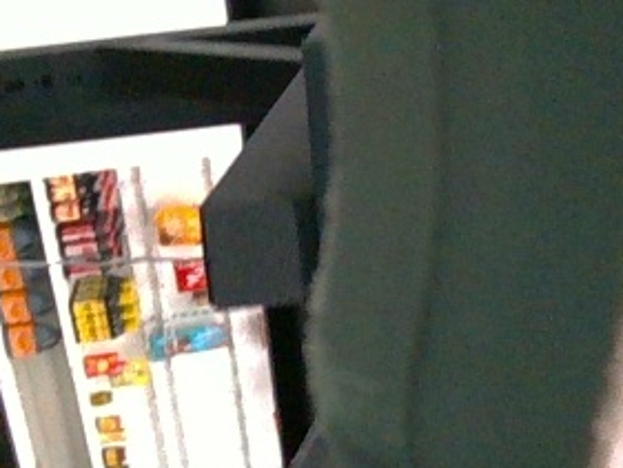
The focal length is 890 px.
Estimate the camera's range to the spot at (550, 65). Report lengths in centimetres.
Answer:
5.5 centimetres
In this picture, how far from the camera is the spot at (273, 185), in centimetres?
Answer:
23.4 centimetres
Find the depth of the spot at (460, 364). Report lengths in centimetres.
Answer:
6.1 centimetres
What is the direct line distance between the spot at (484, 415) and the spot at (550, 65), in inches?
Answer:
0.9 inches
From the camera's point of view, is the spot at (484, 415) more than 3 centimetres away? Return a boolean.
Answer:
true
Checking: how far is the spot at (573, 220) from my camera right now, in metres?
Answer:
0.057 metres
